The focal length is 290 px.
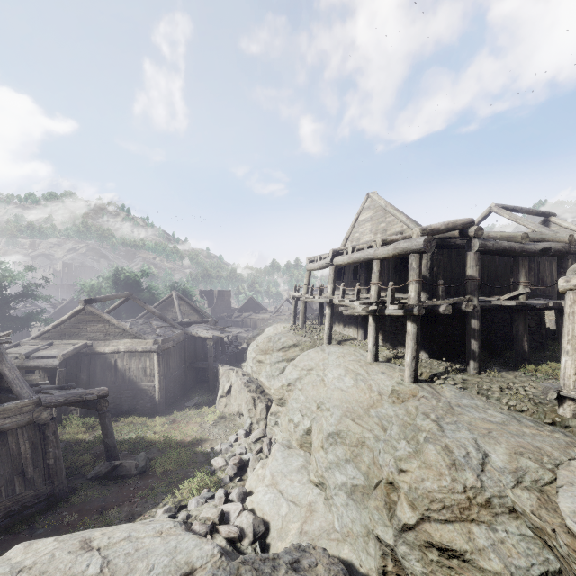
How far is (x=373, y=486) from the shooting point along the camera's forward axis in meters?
7.82

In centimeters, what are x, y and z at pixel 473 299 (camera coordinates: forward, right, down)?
(1017, 656, 40)

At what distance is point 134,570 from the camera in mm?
6227

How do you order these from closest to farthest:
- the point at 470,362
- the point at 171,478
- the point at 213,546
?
the point at 213,546
the point at 470,362
the point at 171,478

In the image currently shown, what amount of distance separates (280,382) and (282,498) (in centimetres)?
579

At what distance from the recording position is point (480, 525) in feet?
16.6

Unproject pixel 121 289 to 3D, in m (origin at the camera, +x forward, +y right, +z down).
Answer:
(39.44, -22.86, 0.18)

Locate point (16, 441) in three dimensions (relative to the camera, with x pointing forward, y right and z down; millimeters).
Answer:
(9531, -8980, 5078)

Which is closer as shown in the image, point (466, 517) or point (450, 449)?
point (466, 517)

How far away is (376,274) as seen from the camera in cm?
1218

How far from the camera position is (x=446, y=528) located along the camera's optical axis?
5160mm

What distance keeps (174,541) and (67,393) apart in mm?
7275

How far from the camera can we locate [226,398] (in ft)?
64.1

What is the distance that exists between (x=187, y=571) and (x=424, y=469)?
554 centimetres

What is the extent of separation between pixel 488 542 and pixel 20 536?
12.5 metres

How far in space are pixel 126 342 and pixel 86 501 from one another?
10.5 meters

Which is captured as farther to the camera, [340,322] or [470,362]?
[340,322]

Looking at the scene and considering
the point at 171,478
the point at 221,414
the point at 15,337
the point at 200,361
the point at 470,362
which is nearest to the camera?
the point at 470,362

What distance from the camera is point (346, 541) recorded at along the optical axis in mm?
7055

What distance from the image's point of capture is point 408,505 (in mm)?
5574

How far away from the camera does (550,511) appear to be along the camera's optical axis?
15.4ft

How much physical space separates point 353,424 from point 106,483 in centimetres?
995

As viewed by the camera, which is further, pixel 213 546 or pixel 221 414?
pixel 221 414
